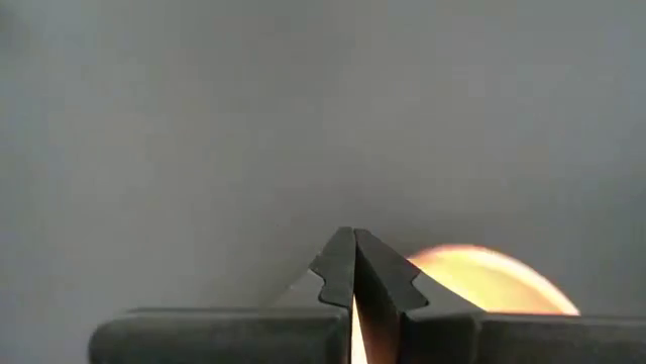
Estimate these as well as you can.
<question>Depth check: is the surface at column 606, row 286 in front of the surface at column 181, row 305 from the camera's point of view? Return JSON.</question>
<answer>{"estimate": true}</answer>
<question>Tell me the distance from the viewpoint to the surface at column 208, row 169. Give it in millimeters. Return JSON.</question>
<answer>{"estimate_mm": 190}</answer>
<question>Depth of the surface at column 60, row 326 from the viewer in millimeters? Return JSON.</question>
<answer>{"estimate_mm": 195}</answer>
<question>Distance from camera to the surface at column 215, row 223: does it exceed 300 millimeters? Return JSON.</question>
<answer>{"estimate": false}</answer>
<question>Need depth of the surface at column 157, row 165 from the camera. Give it in millimeters. Return JSON.</question>
<answer>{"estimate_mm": 194}</answer>
<question>The surface at column 164, row 233: less than 280 millimeters from camera? Return JSON.</question>
<answer>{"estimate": true}</answer>
